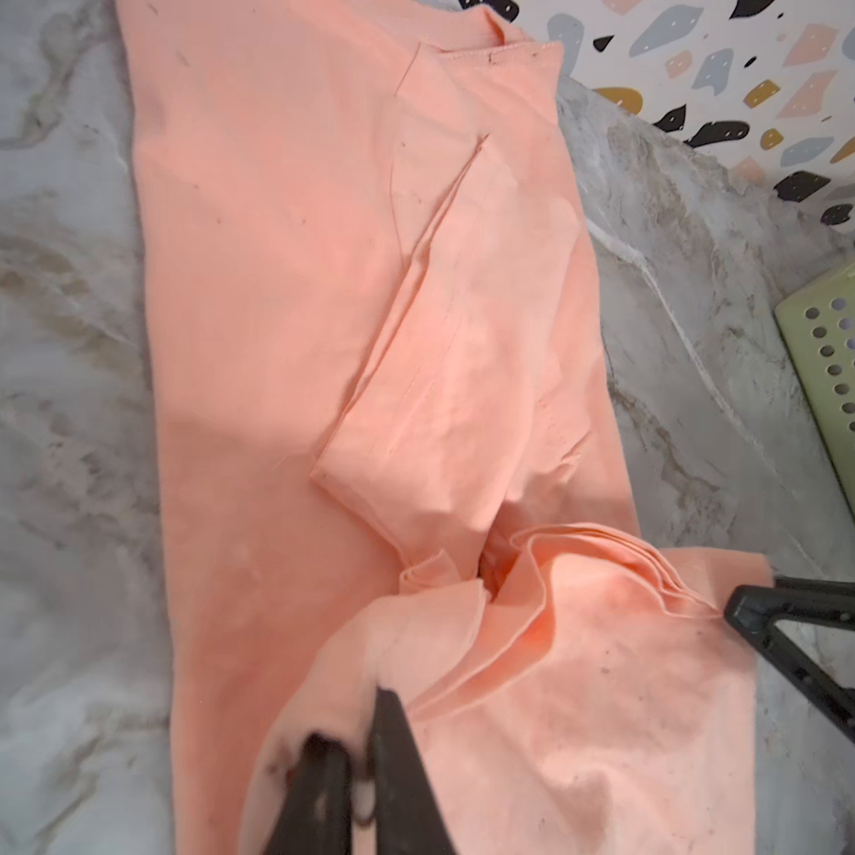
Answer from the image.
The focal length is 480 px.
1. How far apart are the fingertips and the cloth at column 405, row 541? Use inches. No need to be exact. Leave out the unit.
3
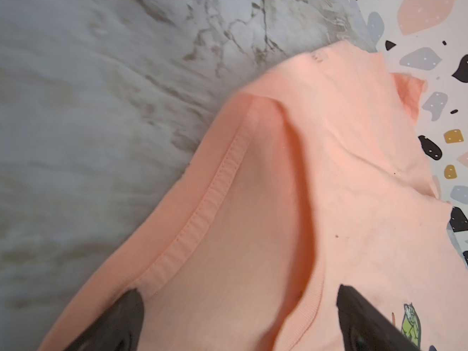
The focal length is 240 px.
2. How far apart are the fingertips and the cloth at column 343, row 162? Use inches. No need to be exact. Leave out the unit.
6
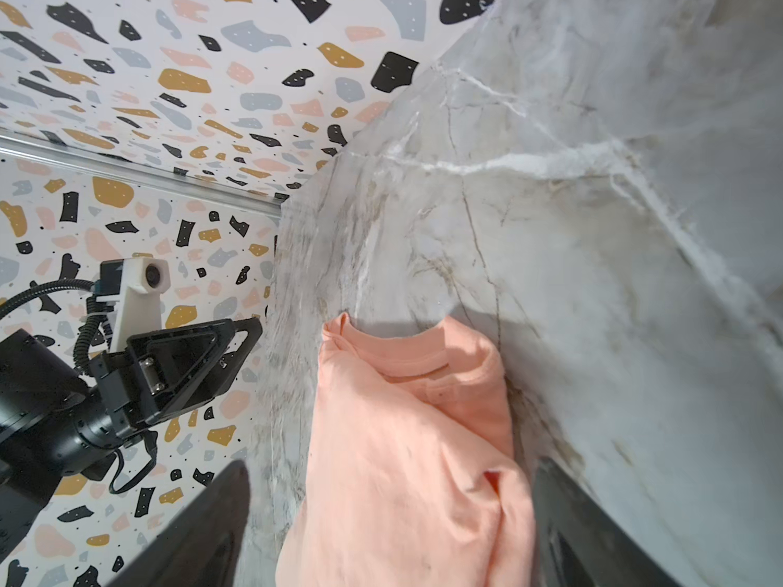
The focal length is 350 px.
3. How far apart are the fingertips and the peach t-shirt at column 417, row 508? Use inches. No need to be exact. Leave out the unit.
3
